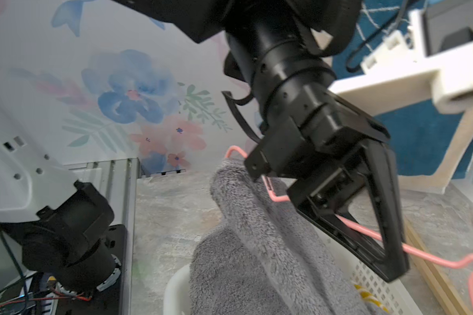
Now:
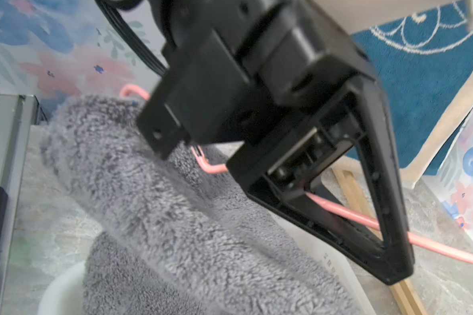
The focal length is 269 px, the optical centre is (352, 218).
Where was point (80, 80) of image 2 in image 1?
[167, 141]
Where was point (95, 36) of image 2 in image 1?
[177, 106]
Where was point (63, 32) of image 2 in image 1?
[157, 108]
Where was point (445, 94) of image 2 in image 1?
hidden
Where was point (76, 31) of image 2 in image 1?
[165, 105]
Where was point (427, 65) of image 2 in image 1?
hidden
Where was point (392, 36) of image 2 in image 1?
hidden
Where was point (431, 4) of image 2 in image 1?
moved
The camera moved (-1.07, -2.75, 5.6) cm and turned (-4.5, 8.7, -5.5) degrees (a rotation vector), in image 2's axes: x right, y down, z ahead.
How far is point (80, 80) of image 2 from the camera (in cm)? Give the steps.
In image 1: (167, 141)
Lens distortion: small, but non-square pixels can throw off triangulation
Depth by eye ≈ 47.0 cm
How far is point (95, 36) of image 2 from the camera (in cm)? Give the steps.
In image 1: (177, 106)
Lens distortion: small, but non-square pixels can throw off triangulation
Depth by eye ≈ 44.0 cm
